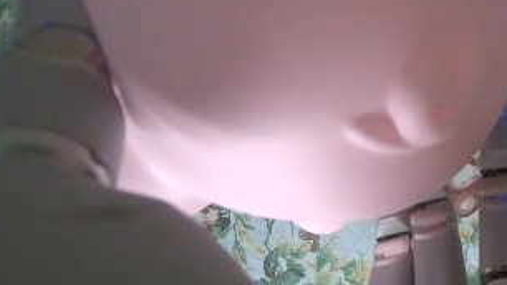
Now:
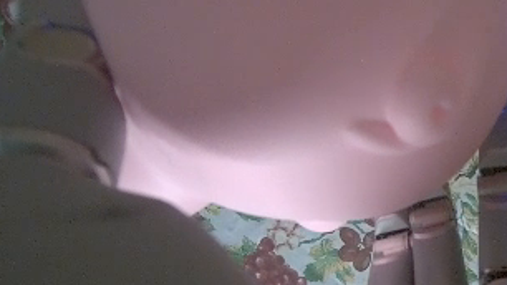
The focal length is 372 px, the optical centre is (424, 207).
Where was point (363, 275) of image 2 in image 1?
hidden
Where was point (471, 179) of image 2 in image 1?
out of view
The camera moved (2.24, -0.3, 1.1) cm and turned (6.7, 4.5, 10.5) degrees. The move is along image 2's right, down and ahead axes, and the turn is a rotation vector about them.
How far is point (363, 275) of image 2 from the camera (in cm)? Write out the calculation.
Match in image 1: hidden, so can't triangulate
Estimated depth ≈ 52.6 cm
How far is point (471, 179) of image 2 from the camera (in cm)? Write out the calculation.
Match in image 1: out of view, so can't triangulate
Estimated depth ≈ 52.8 cm
